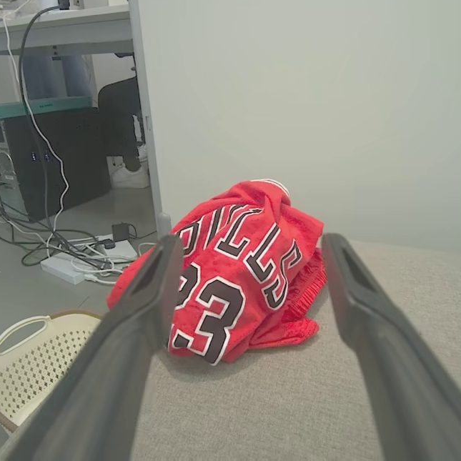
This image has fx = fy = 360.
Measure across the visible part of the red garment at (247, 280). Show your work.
Real size ≈ 14.8 cm
Opposite edges: (245, 349), (251, 181)
Size in the image = √((251 - 245)² + (349 - 181)²) = 168 px
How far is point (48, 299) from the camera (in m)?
1.111
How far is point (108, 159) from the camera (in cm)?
208.1
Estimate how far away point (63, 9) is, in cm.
103.7
